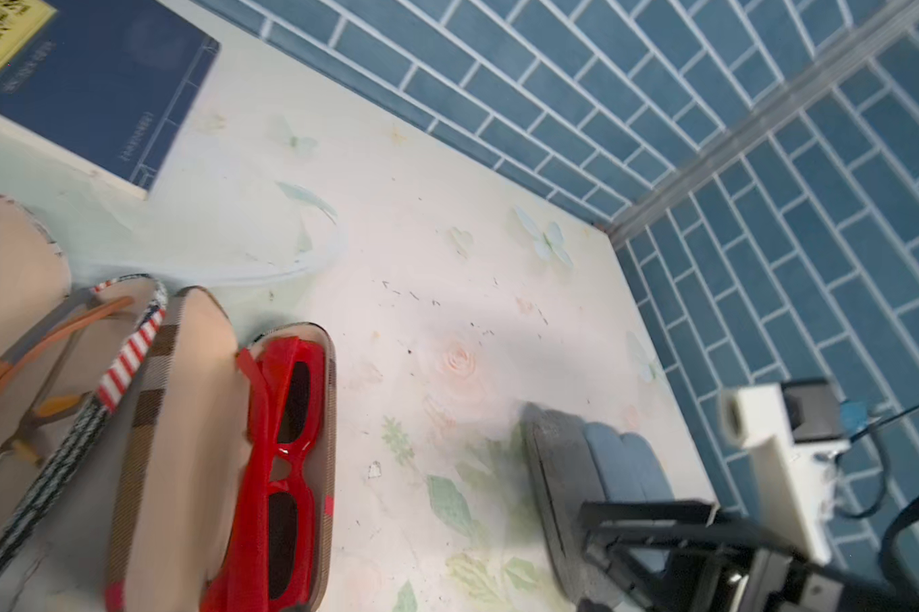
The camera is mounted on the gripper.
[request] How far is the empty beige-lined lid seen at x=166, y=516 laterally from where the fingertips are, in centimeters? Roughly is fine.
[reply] Roughly 12 cm left.
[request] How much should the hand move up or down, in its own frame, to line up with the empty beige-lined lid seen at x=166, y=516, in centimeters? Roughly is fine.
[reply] Move the gripper 6 cm down.
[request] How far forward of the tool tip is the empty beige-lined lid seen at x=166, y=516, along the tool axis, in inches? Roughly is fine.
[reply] Roughly 3 in ahead of the tips.
